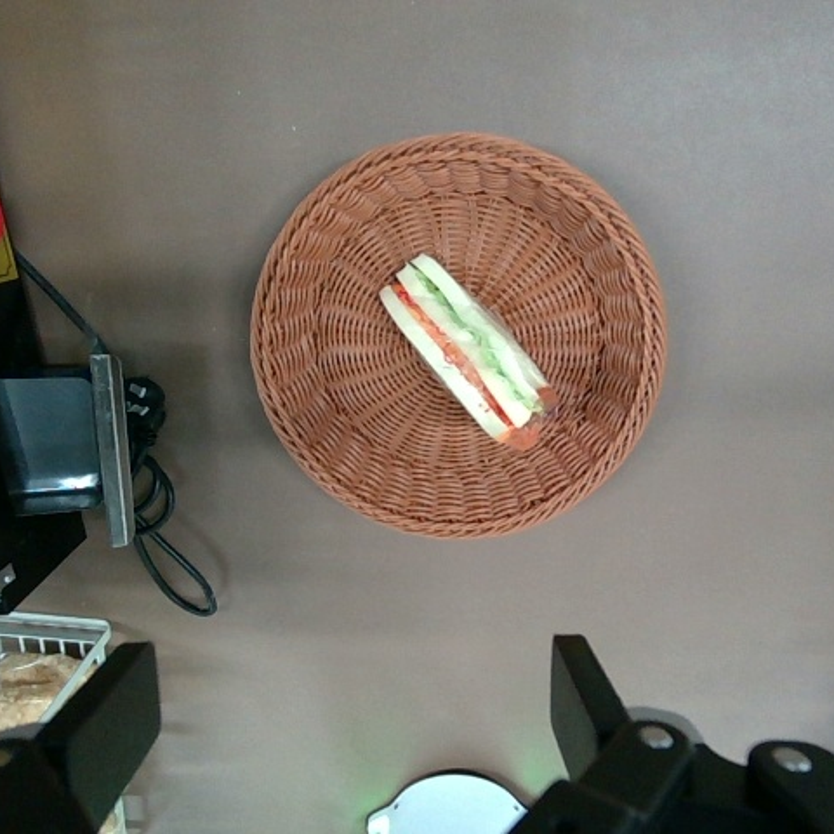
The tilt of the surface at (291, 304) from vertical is 29°.
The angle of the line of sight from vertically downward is 21°.
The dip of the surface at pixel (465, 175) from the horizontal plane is 61°.
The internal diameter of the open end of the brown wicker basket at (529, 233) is 274 millimeters.
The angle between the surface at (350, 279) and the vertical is 89°.
